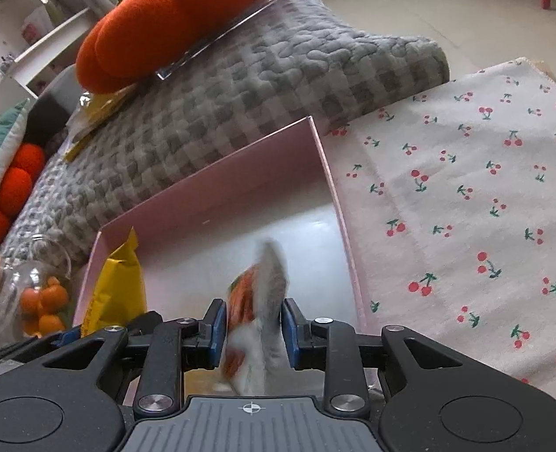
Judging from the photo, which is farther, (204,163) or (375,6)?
(375,6)

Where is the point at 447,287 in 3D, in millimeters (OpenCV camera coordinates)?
(97, 35, 167)

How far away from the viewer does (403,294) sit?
0.589 feet

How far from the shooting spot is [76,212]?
36.0cm

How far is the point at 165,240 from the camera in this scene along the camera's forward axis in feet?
1.031

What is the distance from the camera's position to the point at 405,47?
9.84 inches

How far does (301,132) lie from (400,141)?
0.257 feet

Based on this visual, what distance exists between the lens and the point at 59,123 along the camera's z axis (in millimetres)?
664

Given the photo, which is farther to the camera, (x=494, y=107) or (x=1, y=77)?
(x=1, y=77)

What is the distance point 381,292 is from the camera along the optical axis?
188 mm

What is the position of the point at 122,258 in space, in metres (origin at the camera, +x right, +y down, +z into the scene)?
(-0.102, 0.022, 0.199)

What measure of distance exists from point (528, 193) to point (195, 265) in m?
0.264

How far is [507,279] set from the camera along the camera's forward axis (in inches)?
5.88

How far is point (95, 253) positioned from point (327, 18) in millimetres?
360

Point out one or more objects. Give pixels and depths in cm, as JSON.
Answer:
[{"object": "yellow packet", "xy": [117, 289], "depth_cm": 19.4}, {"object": "white nut snack packet", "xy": [252, 320], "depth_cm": 12.6}, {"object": "cherry-print cloth", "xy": [471, 211], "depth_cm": 18.2}]

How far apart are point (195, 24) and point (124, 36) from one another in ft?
0.291

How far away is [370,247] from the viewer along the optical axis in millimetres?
207

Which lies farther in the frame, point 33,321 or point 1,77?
point 1,77
